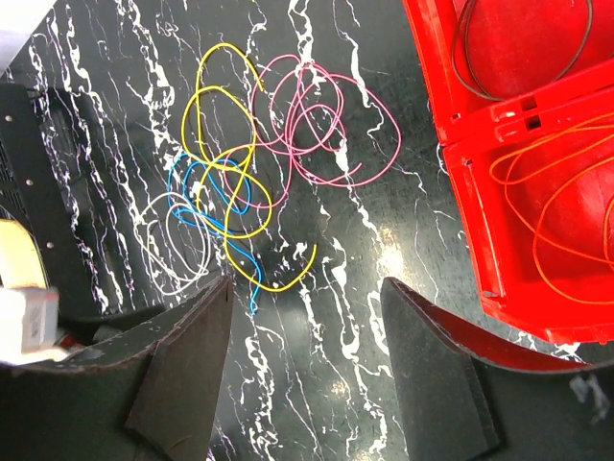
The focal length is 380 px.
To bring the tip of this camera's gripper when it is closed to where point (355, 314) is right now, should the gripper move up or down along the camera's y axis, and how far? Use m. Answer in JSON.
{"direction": "down", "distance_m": 0.056}

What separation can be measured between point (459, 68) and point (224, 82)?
0.233 meters

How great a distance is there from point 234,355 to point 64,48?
1.584 ft

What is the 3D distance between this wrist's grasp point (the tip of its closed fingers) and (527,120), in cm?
13.8

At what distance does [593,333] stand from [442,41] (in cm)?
18.7

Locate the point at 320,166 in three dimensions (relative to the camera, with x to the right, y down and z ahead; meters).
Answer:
(0.009, -0.062, 0.343)

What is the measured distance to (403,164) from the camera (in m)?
0.303

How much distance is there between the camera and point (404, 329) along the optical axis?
4.48 inches

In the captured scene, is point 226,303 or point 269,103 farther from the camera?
point 269,103

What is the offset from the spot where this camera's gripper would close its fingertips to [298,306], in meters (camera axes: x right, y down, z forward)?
(-0.011, 0.055, 0.239)

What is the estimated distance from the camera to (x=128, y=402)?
0.209 ft

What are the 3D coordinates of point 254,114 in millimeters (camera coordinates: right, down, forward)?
(-55, -118, 371)

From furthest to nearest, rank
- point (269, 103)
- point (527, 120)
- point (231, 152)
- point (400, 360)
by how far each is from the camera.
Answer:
point (231, 152) → point (269, 103) → point (527, 120) → point (400, 360)

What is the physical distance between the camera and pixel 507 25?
0.245 meters

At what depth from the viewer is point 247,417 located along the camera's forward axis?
0.467m

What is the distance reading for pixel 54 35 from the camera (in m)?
0.527

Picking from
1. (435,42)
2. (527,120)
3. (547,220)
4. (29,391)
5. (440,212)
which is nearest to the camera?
(29,391)

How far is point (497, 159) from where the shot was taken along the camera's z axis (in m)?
0.239

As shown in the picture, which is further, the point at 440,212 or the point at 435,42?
the point at 440,212

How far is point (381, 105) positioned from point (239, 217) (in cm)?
19.1

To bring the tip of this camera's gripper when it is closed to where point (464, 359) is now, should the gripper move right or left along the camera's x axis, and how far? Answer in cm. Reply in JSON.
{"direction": "right", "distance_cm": 3.1}

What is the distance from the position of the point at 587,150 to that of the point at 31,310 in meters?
0.385

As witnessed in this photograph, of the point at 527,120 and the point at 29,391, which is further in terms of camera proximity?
the point at 527,120

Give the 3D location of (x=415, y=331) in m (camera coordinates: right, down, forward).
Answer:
(0.029, 0.026, 0.102)

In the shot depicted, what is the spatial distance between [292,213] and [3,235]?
58.0 centimetres

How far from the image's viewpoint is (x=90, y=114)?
51.8 centimetres

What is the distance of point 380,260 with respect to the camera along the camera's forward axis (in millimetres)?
330
